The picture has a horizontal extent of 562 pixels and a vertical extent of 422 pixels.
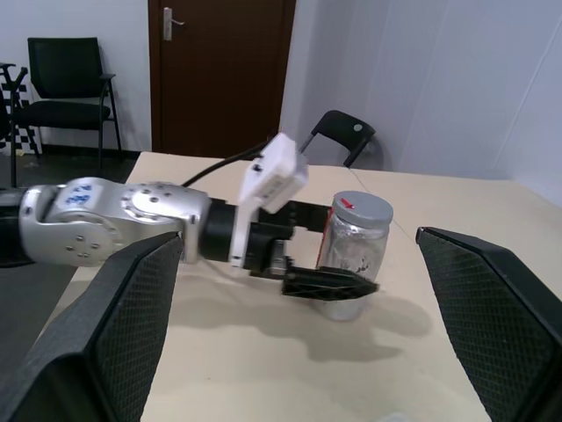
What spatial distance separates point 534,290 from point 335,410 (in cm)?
22.3

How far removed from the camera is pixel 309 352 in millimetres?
288

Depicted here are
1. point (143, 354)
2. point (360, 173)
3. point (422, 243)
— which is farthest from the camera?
point (360, 173)

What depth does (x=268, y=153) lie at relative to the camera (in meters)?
0.26

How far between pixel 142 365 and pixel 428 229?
82 millimetres

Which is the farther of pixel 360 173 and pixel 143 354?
pixel 360 173

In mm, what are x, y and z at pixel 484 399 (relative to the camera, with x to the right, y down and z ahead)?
(44, 41, 72)

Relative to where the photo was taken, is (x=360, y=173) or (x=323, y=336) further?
(x=360, y=173)

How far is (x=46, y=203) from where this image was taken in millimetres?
253

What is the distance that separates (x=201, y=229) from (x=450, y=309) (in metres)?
0.21

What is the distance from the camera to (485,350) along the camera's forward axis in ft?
0.24

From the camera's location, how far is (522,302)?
6.3cm

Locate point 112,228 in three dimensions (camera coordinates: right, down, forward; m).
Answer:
(-0.118, 0.015, 0.251)

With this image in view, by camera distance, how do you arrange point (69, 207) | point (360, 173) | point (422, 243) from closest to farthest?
point (422, 243) → point (69, 207) → point (360, 173)

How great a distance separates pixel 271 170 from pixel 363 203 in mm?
94

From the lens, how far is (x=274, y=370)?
0.878 ft

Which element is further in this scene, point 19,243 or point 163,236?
point 19,243

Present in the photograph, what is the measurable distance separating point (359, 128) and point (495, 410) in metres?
1.25

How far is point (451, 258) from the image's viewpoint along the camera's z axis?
86 mm

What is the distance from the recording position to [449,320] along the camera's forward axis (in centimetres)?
8.6

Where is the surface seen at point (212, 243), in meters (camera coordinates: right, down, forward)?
(-0.048, 0.028, 0.273)

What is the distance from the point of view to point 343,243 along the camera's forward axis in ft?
0.96

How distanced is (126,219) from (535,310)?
244 millimetres
